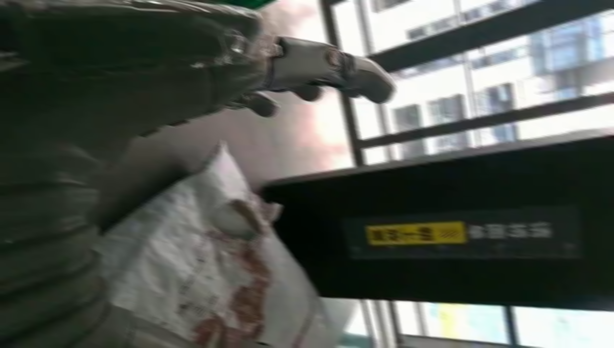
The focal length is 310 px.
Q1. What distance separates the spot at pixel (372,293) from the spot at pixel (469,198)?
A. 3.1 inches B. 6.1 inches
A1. B. 6.1 inches

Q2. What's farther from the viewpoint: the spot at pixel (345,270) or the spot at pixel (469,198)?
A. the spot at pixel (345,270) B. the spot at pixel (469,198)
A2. A. the spot at pixel (345,270)

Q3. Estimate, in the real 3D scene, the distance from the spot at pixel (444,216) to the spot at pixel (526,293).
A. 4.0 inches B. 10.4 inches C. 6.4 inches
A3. A. 4.0 inches

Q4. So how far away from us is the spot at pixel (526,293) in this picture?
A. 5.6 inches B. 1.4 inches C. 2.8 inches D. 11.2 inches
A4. D. 11.2 inches

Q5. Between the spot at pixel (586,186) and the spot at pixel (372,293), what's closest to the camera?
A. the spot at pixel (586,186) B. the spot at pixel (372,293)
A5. A. the spot at pixel (586,186)

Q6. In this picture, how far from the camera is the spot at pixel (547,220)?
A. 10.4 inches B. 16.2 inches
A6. A. 10.4 inches

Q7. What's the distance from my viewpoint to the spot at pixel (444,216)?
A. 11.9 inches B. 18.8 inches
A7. A. 11.9 inches

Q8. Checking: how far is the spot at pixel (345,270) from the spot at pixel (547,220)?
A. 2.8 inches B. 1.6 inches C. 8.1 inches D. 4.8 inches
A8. C. 8.1 inches

